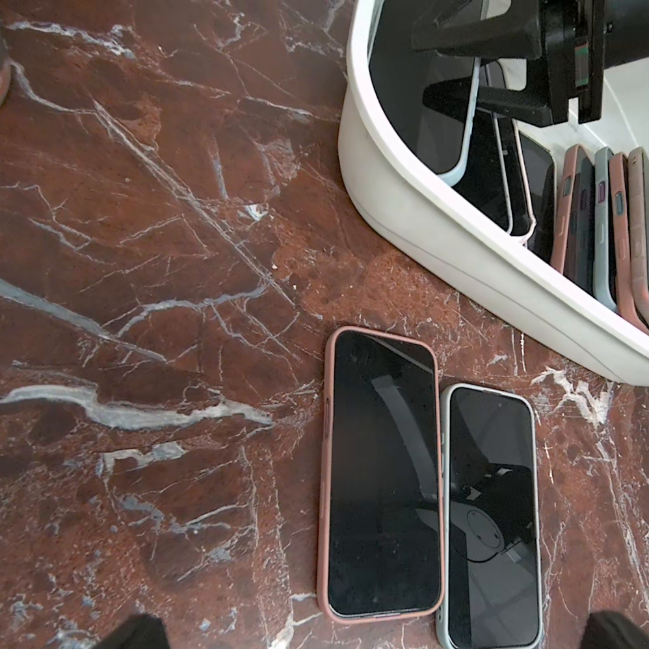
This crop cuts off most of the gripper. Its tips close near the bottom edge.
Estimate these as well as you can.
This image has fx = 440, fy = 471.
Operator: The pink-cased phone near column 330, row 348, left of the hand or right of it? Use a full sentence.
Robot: The side of the gripper that the pink-cased phone near column 330, row 348 is on is the left.
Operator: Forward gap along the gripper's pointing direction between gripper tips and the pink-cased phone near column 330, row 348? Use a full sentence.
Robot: Counting only the direction the gripper points, the pink-cased phone near column 330, row 348 is ahead of the jaw tips by 17 centimeters.
